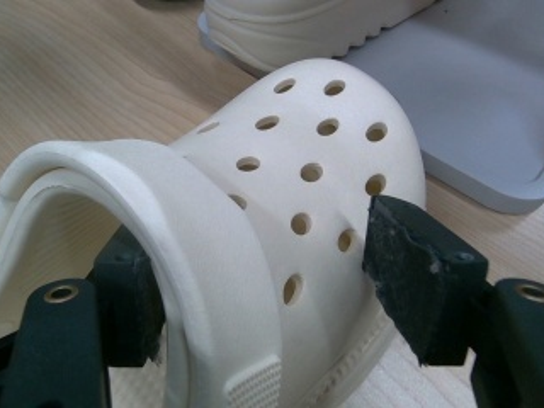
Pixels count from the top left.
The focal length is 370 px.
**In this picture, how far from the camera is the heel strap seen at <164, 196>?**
7.3 centimetres

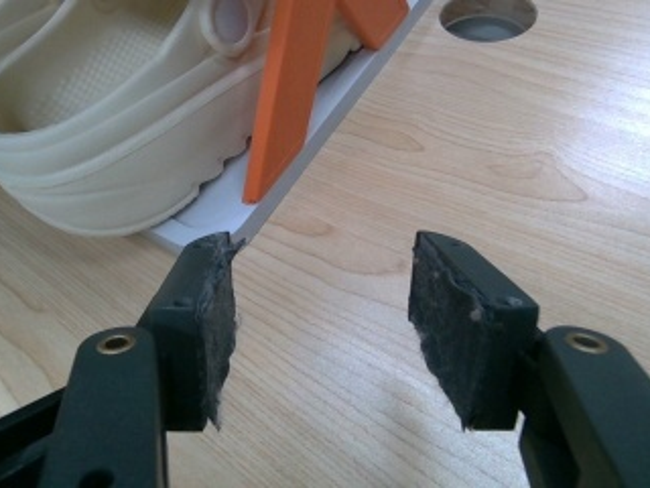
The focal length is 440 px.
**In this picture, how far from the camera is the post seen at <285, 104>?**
16.8 centimetres

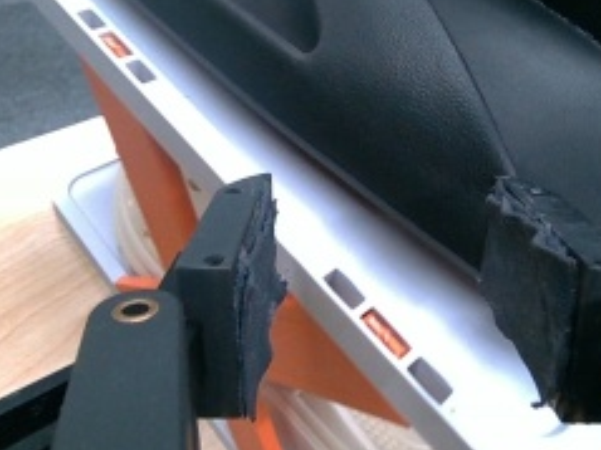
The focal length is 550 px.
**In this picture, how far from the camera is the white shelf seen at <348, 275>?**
12.4 centimetres

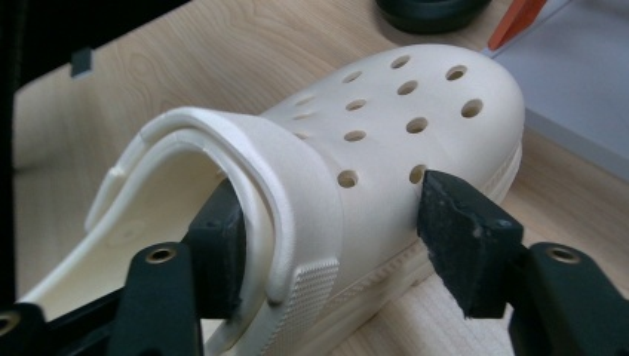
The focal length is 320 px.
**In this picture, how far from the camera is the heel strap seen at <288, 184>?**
8.1 centimetres

